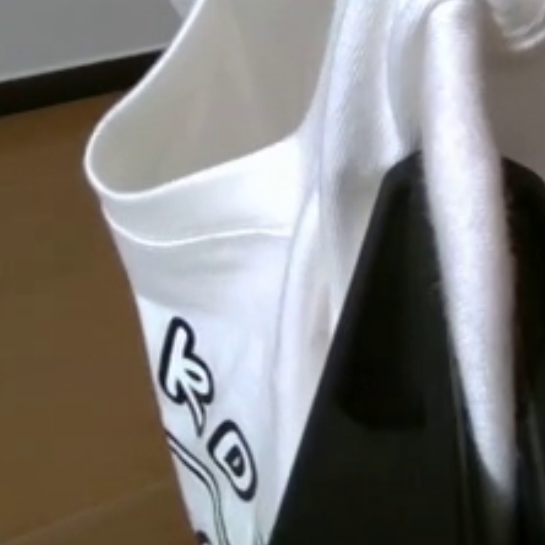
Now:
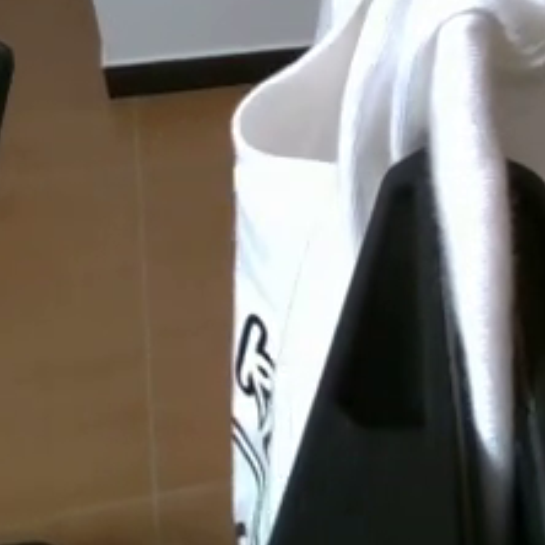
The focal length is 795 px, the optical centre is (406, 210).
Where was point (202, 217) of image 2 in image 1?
[3, 252]
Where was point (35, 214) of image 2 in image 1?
out of view
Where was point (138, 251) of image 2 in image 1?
out of view
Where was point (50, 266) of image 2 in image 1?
out of view
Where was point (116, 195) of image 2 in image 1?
out of view
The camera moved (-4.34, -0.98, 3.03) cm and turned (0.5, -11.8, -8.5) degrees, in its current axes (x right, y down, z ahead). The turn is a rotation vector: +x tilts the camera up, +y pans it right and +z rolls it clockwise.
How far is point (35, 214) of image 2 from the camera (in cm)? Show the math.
Same point in image 1: out of view, so can't triangulate
Depth ≈ 162.0 cm
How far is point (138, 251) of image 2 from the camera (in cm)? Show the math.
Same point in image 1: out of view, so can't triangulate
Depth ≈ 157.5 cm
